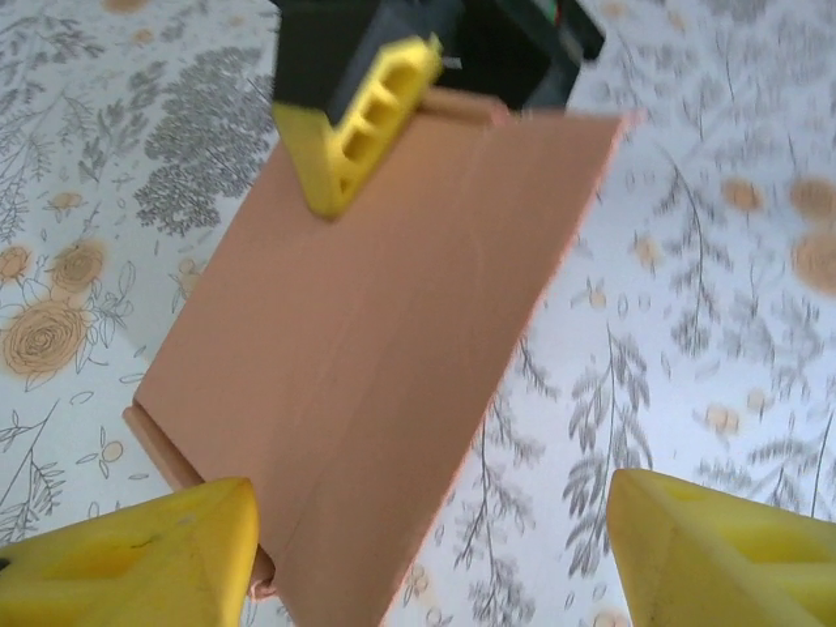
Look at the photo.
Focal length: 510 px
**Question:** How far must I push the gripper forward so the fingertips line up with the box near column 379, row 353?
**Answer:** The box near column 379, row 353: 0.050 metres.

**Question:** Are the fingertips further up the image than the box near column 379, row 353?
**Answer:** No.

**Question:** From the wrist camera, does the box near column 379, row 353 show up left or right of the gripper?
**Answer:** Left, that's it.

